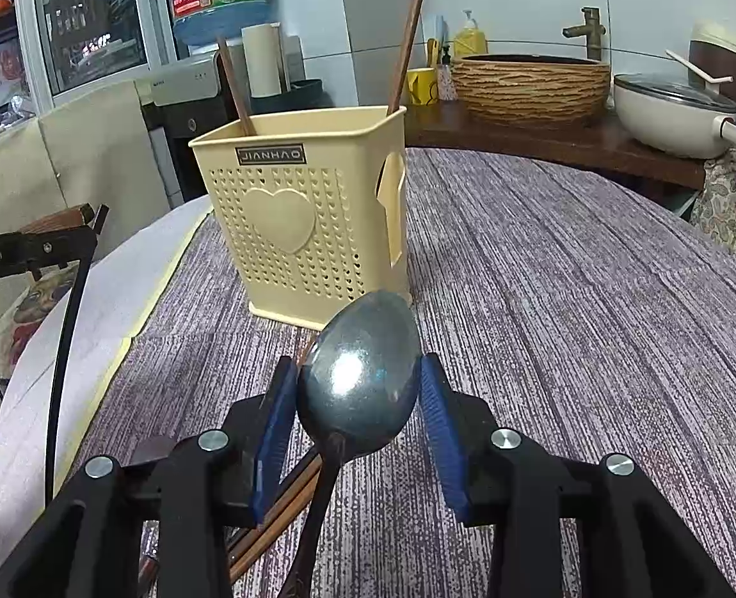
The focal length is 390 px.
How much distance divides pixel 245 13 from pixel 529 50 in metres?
0.781

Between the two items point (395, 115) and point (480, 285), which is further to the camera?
point (480, 285)

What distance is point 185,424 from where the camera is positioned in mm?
237

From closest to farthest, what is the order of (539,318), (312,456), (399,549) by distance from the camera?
(399,549), (312,456), (539,318)

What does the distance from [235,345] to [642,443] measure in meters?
0.296

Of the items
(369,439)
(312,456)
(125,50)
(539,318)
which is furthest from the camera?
(125,50)

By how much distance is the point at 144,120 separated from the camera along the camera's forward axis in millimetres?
876

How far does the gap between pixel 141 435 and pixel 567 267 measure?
0.373 metres

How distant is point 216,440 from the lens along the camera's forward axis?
7.8 cm

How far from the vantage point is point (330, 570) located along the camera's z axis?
15.8 cm

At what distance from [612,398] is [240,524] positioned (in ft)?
0.763

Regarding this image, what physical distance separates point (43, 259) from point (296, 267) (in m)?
0.169

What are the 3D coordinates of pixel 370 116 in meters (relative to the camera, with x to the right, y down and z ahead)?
(0.002, -0.123, 0.247)

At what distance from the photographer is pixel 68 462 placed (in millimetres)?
206

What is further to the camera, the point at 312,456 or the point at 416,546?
the point at 312,456

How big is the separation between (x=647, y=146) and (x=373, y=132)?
695 millimetres

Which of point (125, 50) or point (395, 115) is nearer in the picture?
point (395, 115)

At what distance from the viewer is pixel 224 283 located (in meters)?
0.373

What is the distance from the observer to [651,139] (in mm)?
540

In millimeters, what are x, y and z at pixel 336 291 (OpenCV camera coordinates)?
(-21, -5, 273)

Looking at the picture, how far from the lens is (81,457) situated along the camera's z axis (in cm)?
21.1

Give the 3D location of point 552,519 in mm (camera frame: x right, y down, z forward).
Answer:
(33, 40, 57)

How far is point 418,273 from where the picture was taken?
34.9 centimetres
